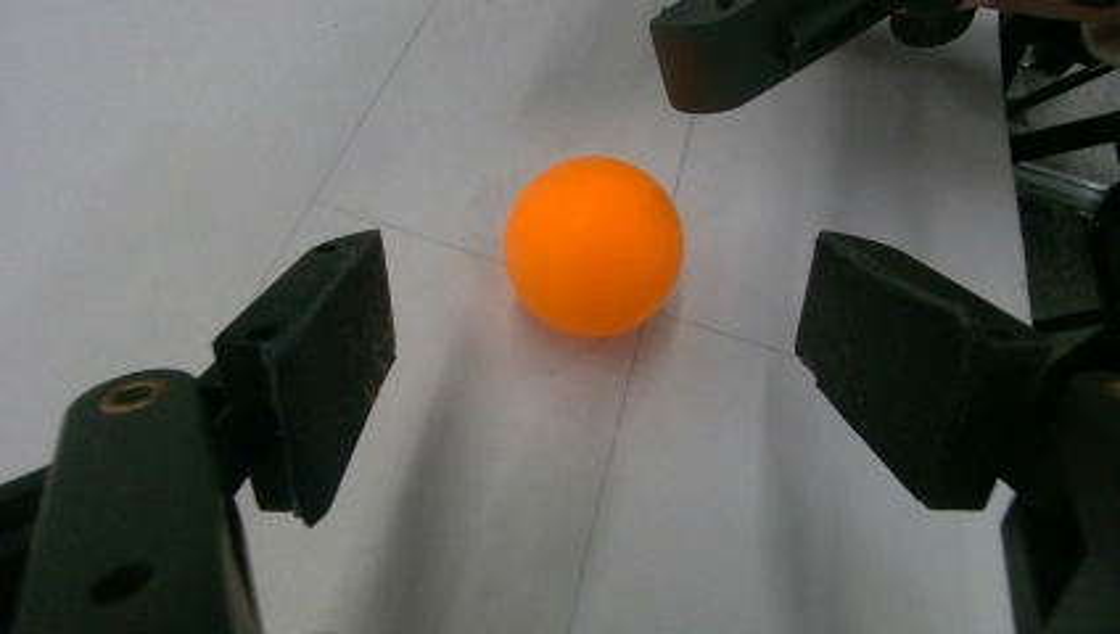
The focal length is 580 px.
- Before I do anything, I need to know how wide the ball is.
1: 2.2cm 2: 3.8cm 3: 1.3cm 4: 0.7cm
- 2
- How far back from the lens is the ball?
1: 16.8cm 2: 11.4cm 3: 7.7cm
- 2
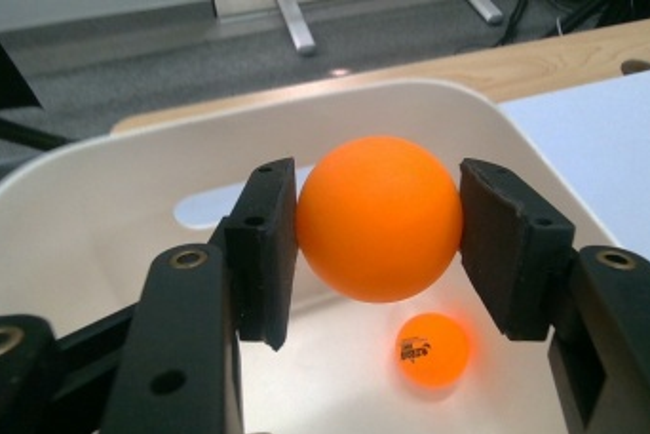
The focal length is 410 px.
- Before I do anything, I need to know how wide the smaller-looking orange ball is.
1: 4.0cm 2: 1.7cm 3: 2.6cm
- 1
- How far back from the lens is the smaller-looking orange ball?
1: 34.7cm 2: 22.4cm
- 2
